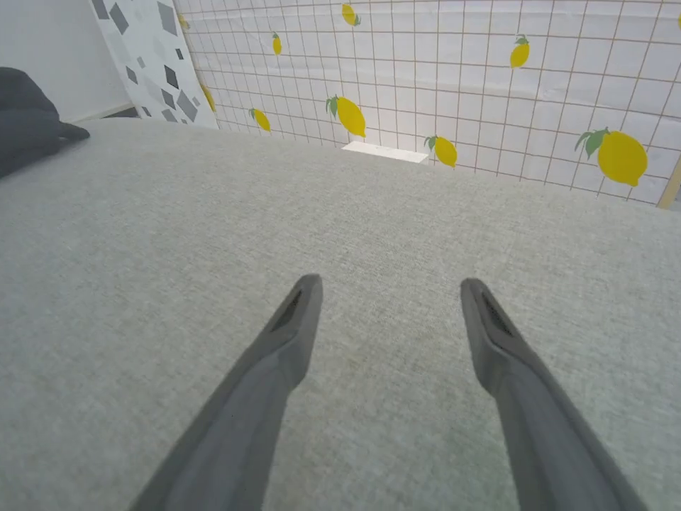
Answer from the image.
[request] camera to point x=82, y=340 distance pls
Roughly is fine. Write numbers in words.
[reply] Six inches.
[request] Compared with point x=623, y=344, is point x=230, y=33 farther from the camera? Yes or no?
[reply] Yes.
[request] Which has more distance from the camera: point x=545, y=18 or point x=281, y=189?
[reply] Point x=545, y=18.
